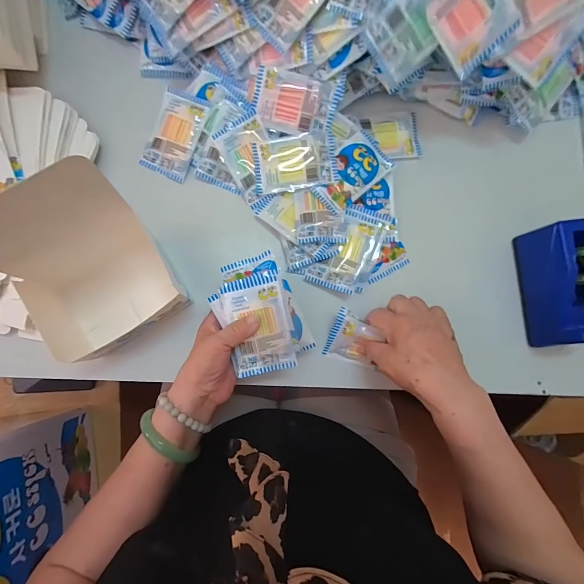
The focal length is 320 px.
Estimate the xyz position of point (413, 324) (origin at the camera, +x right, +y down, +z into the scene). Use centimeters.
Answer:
(12.5, 3.8, 35.9)

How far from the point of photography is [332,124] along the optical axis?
1.475ft

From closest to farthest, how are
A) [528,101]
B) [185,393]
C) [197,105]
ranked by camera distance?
[185,393], [197,105], [528,101]

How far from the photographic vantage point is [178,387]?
1.078 feet

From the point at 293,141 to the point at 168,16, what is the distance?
19.8cm

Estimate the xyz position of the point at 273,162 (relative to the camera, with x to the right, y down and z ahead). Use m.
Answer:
(-0.029, -0.160, 0.429)

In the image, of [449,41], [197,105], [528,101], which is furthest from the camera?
[528,101]

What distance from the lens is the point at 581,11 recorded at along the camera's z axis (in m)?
0.391

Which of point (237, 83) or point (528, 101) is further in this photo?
point (528, 101)

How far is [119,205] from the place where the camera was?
299 mm

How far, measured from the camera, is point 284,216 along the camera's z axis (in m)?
0.430

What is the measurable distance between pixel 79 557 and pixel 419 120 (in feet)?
2.134

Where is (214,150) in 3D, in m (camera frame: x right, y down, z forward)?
(-0.105, -0.177, 0.427)

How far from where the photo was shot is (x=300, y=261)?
0.427m

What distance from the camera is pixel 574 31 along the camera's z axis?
0.398m

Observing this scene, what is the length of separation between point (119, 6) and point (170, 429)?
1.727 feet

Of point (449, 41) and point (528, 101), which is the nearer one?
point (449, 41)

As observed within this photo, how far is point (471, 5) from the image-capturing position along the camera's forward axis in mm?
376

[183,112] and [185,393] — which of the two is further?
[183,112]

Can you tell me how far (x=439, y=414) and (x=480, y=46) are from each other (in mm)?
384

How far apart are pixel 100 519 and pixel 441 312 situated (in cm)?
42.3

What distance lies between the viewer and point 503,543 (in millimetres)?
302

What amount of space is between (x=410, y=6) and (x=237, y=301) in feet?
1.148
